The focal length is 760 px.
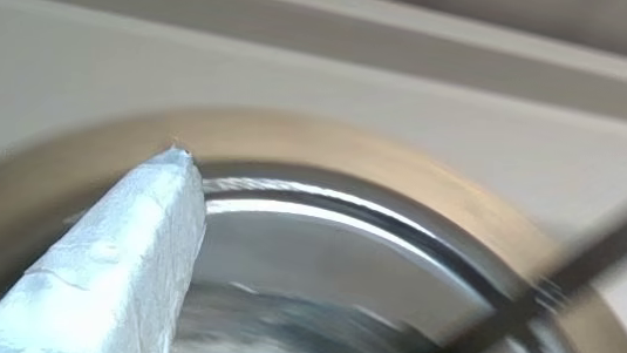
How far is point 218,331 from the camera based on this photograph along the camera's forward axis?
0.896 ft

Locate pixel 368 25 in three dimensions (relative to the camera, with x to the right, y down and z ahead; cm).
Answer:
(2.6, -6.8, 34.7)

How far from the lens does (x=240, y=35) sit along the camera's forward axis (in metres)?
0.360

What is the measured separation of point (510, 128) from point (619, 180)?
0.198 feet

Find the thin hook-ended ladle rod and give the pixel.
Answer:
(615, 242)

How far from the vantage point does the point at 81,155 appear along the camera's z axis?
305mm

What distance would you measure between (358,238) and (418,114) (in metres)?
0.083

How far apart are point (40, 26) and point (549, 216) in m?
0.236

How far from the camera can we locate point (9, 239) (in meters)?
0.278

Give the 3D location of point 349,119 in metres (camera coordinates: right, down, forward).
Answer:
(0.018, -0.026, 0.350)

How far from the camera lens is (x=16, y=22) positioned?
34.5 cm

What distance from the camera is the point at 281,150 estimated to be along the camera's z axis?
1.060ft

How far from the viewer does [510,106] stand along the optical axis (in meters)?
0.372

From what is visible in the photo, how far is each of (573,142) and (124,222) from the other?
296 millimetres

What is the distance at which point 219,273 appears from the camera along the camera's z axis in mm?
286
